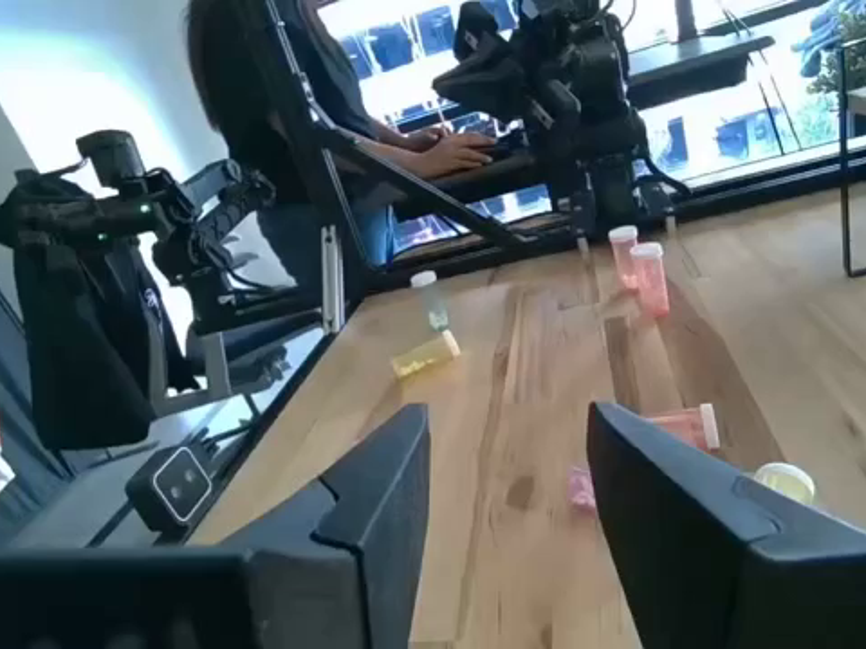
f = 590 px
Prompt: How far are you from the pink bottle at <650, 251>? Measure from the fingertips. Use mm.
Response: 427

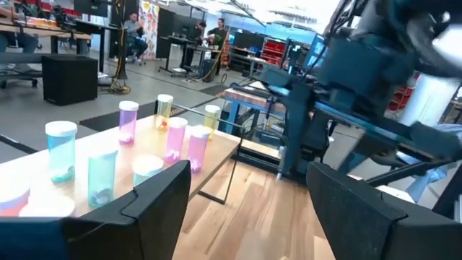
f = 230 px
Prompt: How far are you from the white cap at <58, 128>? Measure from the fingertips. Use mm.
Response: 226

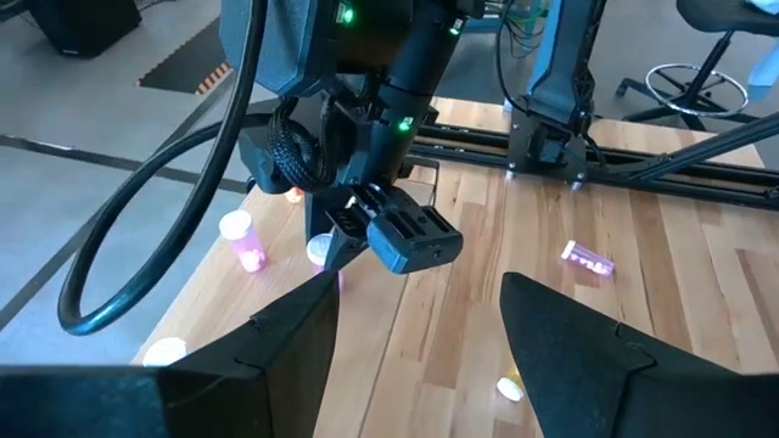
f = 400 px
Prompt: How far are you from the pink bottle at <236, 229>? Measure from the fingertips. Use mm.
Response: 263

